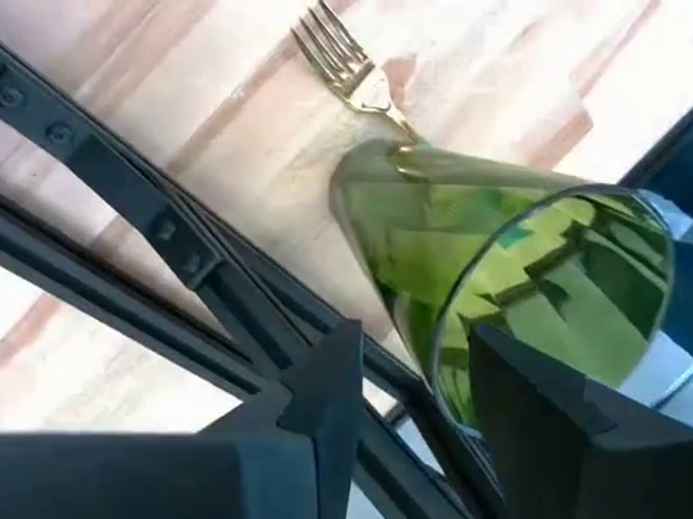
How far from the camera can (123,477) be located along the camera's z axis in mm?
36

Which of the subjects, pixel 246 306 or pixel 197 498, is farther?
pixel 246 306

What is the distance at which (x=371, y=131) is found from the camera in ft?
0.85

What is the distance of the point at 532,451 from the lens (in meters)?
0.07

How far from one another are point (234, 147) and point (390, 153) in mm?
79

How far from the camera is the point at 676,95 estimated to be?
1.026ft

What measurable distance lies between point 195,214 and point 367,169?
8.2cm

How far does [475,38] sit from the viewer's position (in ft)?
0.84

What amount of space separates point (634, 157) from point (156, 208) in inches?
12.45

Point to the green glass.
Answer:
(520, 281)

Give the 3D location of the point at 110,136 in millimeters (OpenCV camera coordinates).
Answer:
(-101, -53, 207)

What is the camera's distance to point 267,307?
0.20m

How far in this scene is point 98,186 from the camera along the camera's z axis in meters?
0.20

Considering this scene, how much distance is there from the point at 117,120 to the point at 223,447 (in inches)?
8.85

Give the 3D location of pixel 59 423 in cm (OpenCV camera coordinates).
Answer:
(-15.8, 9.1, 26.8)

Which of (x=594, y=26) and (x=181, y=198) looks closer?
(x=181, y=198)

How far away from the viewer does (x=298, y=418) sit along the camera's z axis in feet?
0.20

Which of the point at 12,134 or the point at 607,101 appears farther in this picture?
the point at 607,101
